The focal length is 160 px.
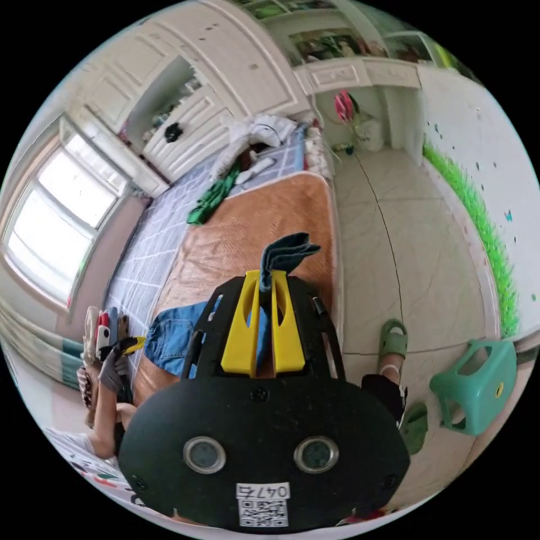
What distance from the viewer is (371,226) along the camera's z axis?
1.026m

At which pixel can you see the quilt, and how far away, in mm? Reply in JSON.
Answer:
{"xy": [152, 236], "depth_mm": 1231}

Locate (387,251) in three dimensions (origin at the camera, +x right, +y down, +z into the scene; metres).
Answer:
(0.801, -0.160, 0.910)

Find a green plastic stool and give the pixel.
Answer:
[475,380]

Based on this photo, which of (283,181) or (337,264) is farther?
(283,181)

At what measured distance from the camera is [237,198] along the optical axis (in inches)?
29.19

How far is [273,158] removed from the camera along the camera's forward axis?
797mm

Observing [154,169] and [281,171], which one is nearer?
[281,171]

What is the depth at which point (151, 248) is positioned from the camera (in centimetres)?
110.8

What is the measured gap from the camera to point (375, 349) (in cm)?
72.4

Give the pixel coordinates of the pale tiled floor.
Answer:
(416, 236)

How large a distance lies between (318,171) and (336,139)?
169.1 cm

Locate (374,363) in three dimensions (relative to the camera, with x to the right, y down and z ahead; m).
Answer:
(0.576, 0.493, 0.693)

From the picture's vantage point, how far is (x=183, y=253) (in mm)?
766

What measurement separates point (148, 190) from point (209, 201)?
5.974 feet

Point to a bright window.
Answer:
(62, 202)

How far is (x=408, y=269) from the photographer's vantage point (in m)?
0.804

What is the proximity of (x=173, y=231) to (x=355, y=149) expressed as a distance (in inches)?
87.57

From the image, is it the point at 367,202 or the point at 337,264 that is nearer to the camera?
the point at 337,264

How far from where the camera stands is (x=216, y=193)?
835 mm

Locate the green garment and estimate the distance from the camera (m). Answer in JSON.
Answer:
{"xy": [211, 196], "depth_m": 0.834}

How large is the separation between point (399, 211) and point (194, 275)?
1484 mm

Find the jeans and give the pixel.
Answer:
(284, 253)
